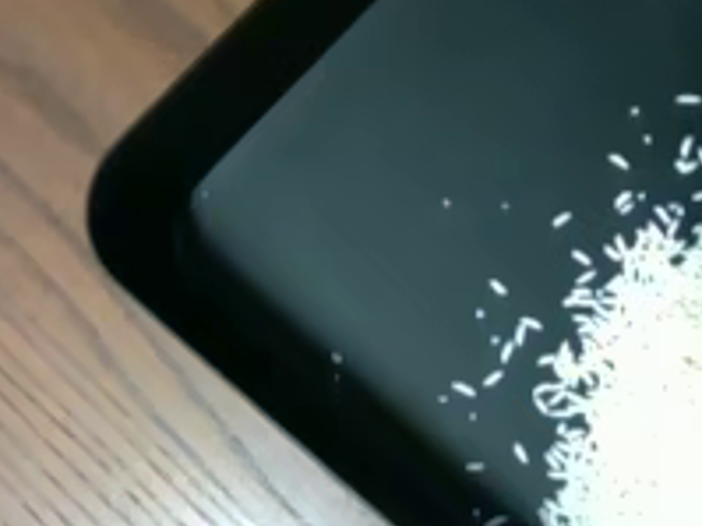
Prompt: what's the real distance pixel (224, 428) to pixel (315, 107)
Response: Measured in 3D, the distance from pixel (224, 428) to pixel (315, 107) is 9.8 cm.

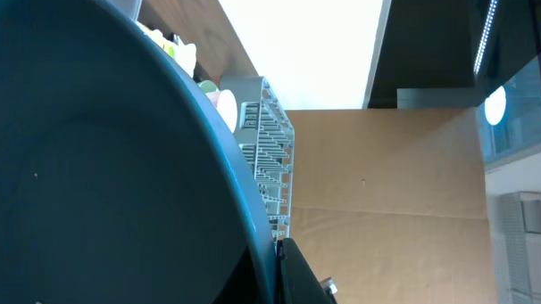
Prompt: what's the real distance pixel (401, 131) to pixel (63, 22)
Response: Measured in 3D, the distance from pixel (401, 131) to pixel (63, 22) is 120.2 cm.

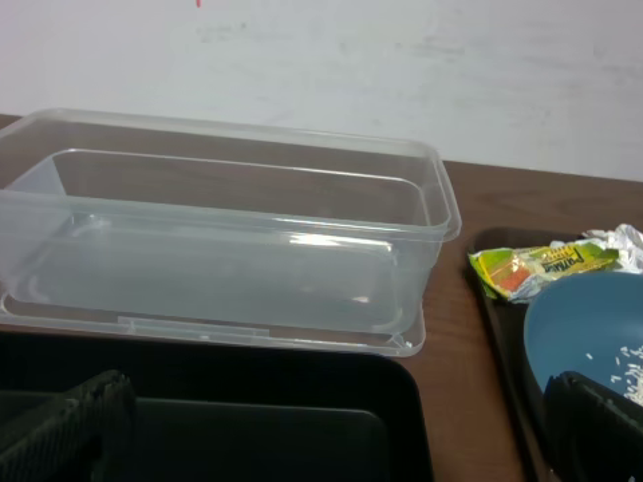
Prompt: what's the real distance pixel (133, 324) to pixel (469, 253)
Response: Measured in 3D, the distance from pixel (133, 324) to pixel (469, 253) is 27.1 cm.

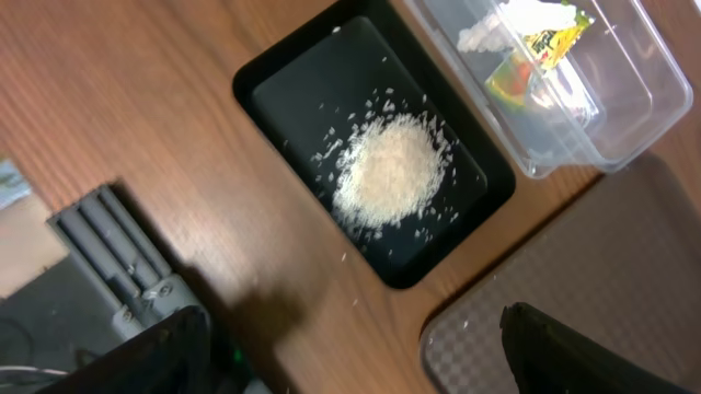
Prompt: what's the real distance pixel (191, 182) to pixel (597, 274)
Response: Measured in 3D, the distance from pixel (191, 182) to pixel (597, 274) is 49.4 cm.

